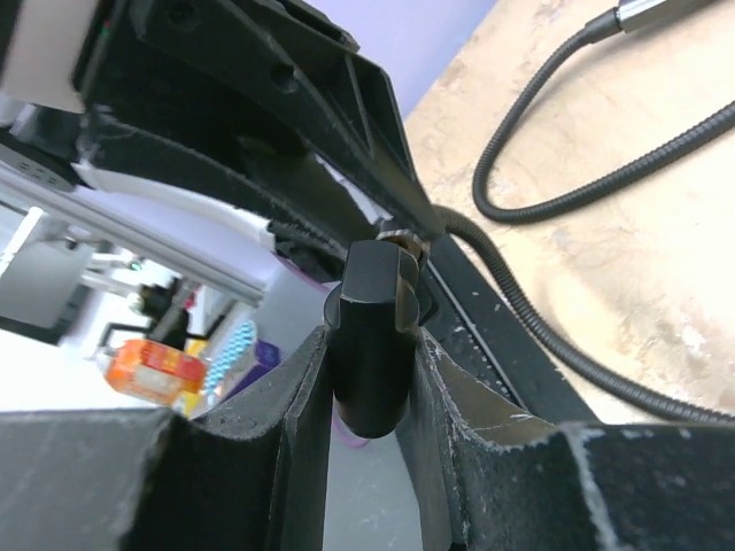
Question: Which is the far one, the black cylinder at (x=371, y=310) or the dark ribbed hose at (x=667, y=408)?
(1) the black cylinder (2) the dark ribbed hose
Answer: 2

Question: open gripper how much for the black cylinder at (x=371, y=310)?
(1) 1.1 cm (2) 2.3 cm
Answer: 2

